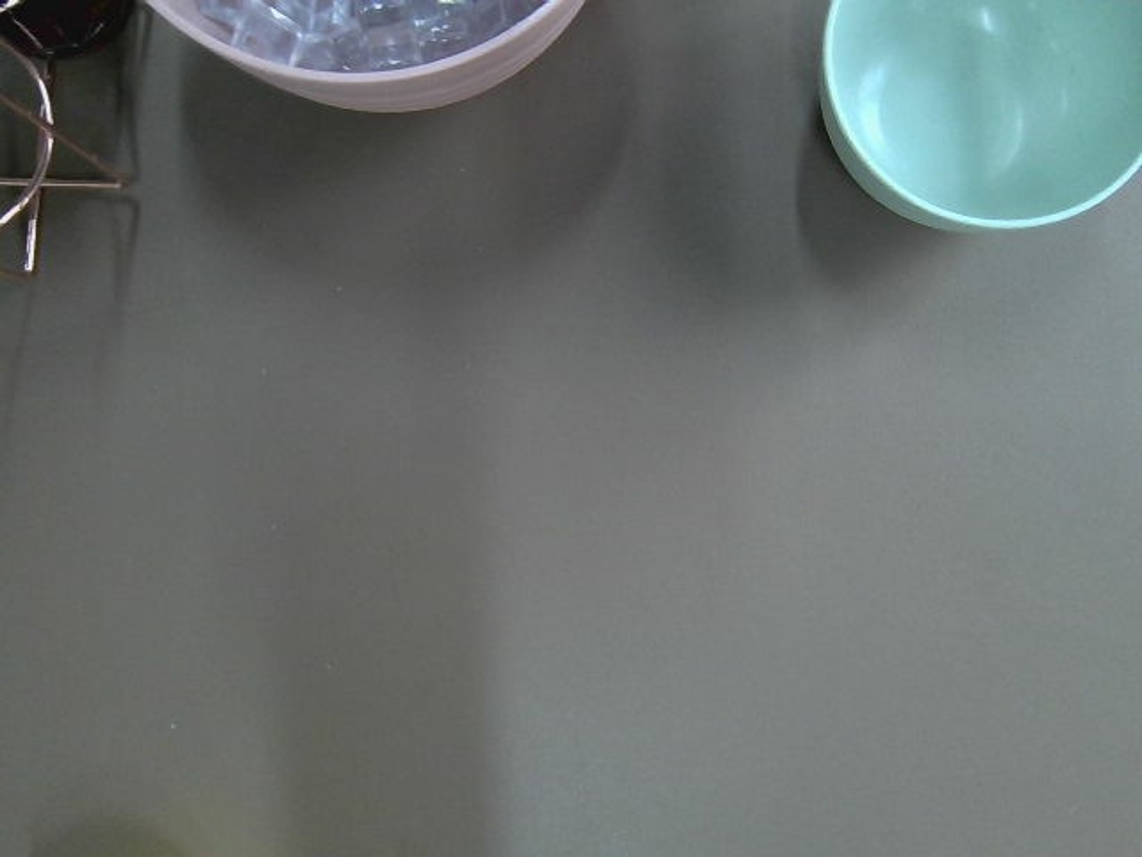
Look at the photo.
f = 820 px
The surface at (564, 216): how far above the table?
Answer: 0.000 m.
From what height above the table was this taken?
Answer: 0.361 m.
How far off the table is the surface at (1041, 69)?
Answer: 0.016 m.
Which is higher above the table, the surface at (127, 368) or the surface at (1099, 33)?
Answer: The surface at (1099, 33).
